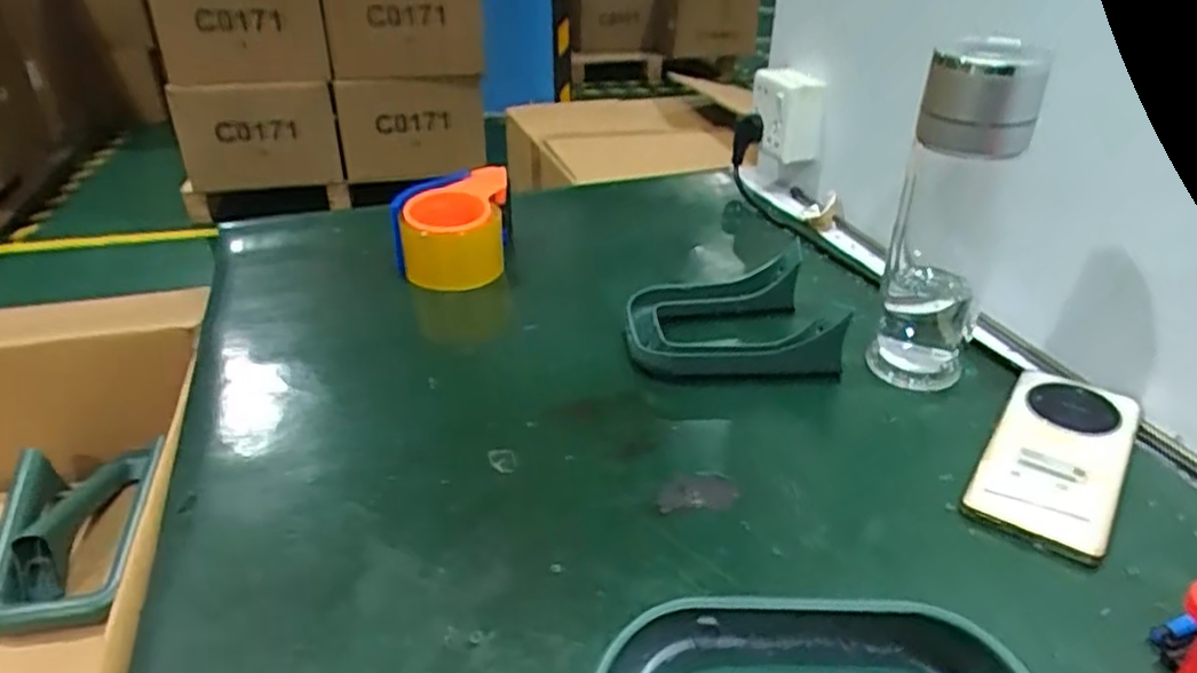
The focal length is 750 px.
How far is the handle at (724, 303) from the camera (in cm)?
60.6
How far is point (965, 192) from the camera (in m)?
0.499
